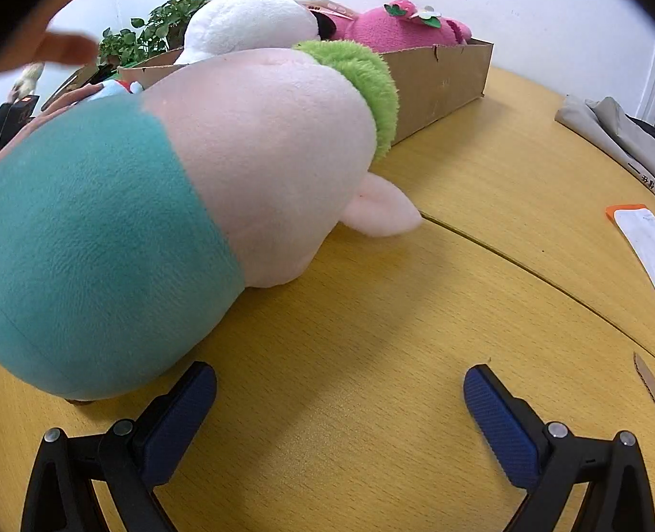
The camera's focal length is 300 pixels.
Looking at this photo, what's the depth of the surface at [514, 199]? -> Approximately 17.9 cm.
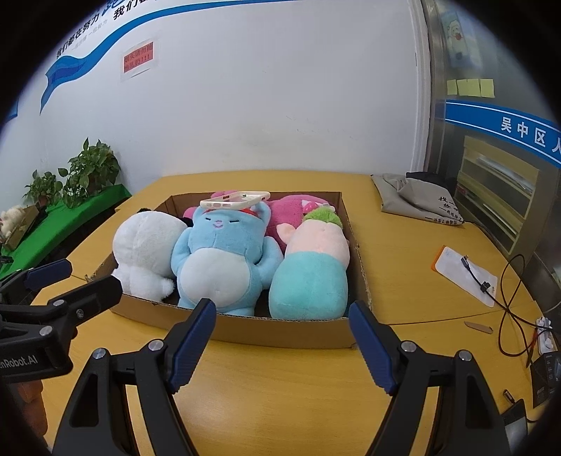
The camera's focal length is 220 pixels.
Looking at this photo, what's the depth of the surface at [126, 134]? -> Approximately 86.1 cm.
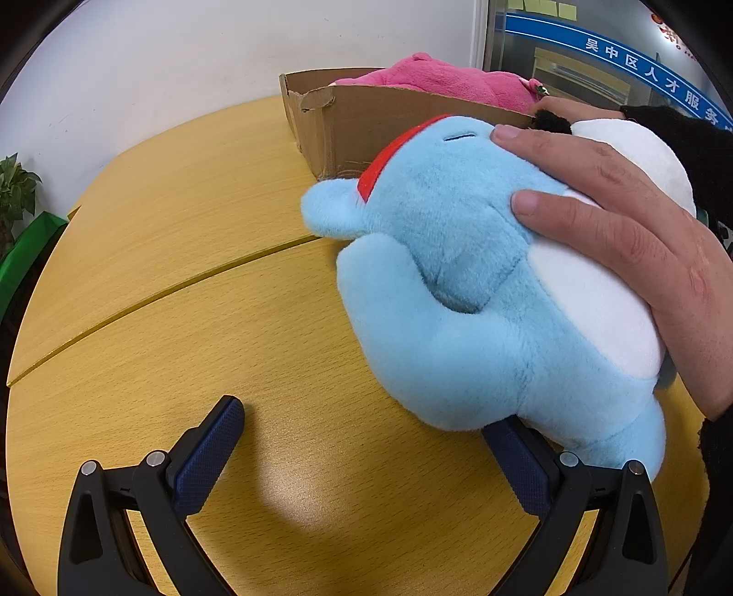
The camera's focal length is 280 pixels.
Looking at this photo, what's the depth of the surface at [200, 481]? -> Approximately 6.6 cm.
